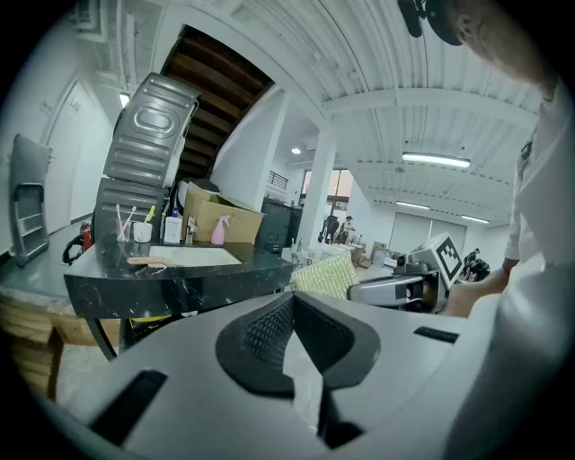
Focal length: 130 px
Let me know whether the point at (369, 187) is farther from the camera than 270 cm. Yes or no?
Yes
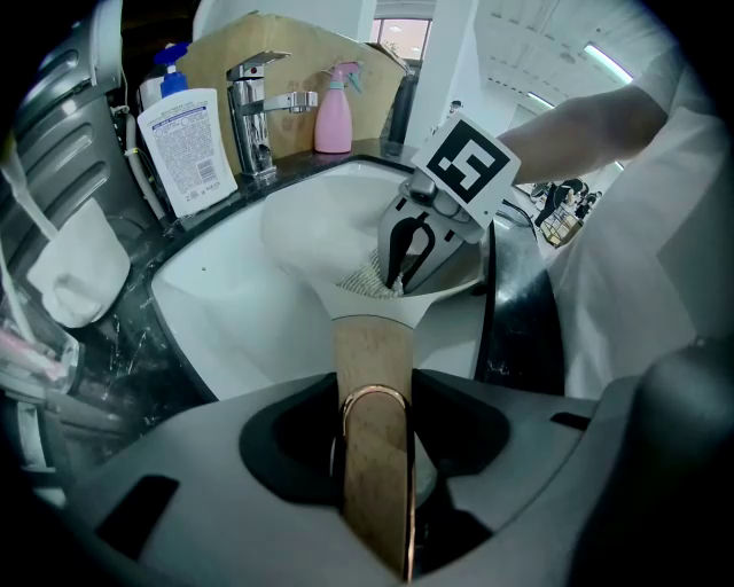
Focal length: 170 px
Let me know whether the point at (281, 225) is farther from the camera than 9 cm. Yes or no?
Yes
